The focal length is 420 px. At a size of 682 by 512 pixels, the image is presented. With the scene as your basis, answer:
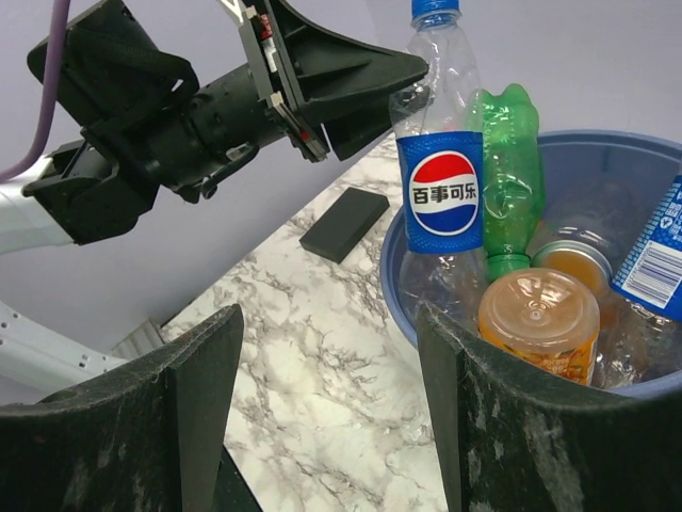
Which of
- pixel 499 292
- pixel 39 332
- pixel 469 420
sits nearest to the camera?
pixel 469 420

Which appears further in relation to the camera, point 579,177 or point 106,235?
point 579,177

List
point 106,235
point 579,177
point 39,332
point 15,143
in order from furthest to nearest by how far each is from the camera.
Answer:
point 15,143, point 39,332, point 579,177, point 106,235

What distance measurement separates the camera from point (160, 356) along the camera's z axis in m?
0.098

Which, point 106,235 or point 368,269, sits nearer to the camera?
point 106,235

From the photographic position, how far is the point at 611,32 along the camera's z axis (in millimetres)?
566

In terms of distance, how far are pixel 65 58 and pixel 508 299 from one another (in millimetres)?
290

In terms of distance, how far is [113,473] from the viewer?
0.067 metres

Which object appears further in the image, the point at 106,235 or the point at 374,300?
the point at 374,300

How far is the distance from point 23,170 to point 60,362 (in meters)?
0.246

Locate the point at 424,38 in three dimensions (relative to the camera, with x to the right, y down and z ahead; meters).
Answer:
(0.052, -0.142, 0.267)

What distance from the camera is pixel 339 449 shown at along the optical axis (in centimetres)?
53.0

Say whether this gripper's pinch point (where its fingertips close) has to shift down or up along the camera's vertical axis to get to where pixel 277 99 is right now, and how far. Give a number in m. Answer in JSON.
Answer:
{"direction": "up", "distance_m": 0.115}

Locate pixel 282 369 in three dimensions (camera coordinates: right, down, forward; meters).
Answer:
(-0.095, 0.171, 0.645)

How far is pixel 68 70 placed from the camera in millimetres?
241

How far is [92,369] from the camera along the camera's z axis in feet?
1.610

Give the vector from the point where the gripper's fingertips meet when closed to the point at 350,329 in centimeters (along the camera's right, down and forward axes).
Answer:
(1.5, 8.9, 49.9)

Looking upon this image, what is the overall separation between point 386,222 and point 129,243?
0.473 m

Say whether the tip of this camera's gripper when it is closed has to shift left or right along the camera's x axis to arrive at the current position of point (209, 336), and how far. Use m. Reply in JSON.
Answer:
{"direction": "left", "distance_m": 0.031}

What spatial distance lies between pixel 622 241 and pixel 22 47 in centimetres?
73.7

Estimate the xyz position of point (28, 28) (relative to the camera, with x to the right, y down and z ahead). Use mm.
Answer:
(-425, -310, 556)

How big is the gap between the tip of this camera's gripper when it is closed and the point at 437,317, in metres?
0.041

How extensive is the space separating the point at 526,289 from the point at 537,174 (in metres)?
0.116

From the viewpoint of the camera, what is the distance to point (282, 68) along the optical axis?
25.2 centimetres

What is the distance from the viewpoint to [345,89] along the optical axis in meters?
0.254

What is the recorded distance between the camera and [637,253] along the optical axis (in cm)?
24.8

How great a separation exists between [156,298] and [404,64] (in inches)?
29.16
